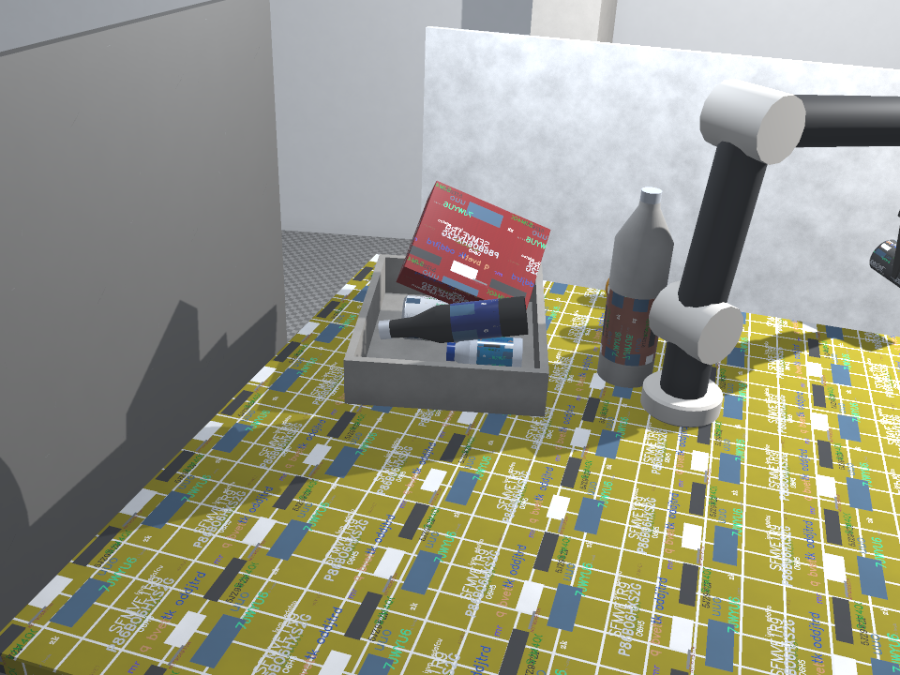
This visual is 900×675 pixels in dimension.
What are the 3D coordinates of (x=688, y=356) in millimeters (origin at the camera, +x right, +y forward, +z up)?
(345, 1315, -28)

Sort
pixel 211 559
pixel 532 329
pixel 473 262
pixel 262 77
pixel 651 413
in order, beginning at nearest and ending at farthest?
pixel 211 559, pixel 651 413, pixel 473 262, pixel 532 329, pixel 262 77

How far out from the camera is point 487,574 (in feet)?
3.462

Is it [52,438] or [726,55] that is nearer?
[52,438]

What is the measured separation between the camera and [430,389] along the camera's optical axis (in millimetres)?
1346

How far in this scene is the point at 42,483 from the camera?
131.7 centimetres

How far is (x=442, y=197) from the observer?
4.908ft

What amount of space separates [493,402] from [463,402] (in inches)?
1.75

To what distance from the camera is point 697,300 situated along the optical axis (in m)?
1.279

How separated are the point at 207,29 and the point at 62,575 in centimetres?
93.2

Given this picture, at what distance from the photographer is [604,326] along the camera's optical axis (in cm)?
143.3

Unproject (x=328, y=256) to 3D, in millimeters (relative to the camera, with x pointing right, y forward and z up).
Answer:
(-519, 3893, 347)

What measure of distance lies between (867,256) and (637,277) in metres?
0.821

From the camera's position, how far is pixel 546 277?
2146mm

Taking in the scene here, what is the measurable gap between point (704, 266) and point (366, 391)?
51.8 cm

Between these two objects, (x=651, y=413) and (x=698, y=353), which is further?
(x=651, y=413)

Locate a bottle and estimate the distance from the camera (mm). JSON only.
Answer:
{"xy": [487, 352], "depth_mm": 1424}

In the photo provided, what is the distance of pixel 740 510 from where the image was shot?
117.8 centimetres
